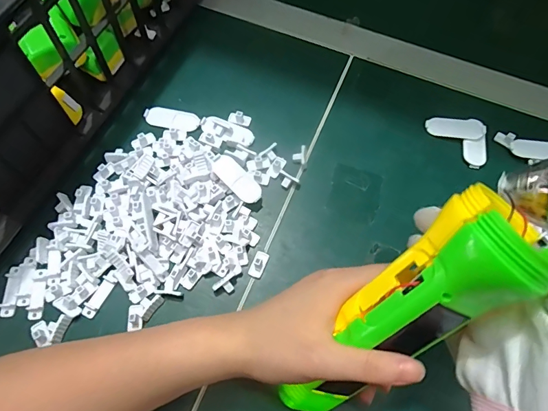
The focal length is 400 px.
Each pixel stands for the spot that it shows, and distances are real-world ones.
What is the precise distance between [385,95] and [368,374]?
0.275m

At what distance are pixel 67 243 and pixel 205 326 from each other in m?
0.143

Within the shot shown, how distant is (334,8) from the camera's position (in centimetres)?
124.5

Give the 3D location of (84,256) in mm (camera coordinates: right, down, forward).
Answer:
(-144, 38, 300)

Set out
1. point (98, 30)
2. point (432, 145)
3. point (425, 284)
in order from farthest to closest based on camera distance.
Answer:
point (432, 145) > point (98, 30) > point (425, 284)

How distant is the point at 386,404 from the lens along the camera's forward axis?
0.886ft

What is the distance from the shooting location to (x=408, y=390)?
0.273m

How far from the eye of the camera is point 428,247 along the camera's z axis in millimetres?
189

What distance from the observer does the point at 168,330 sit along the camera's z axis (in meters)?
0.238

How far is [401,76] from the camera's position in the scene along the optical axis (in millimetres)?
397

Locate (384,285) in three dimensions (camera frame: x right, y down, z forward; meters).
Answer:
(0.057, 0.042, 0.205)

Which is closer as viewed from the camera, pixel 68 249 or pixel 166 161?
pixel 68 249

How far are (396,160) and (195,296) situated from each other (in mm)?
208

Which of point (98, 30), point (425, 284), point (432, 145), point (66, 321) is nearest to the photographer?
point (425, 284)

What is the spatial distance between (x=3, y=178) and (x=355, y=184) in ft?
0.892

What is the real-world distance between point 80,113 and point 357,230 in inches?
10.13

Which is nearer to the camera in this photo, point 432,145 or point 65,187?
point 65,187

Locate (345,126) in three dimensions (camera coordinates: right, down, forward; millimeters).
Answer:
(66, -73, 367)

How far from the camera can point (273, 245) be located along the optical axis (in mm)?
317

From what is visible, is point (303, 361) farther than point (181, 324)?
No

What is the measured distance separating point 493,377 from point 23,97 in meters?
0.336

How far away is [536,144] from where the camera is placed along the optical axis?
0.357 meters

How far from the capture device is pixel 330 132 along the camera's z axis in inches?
14.28
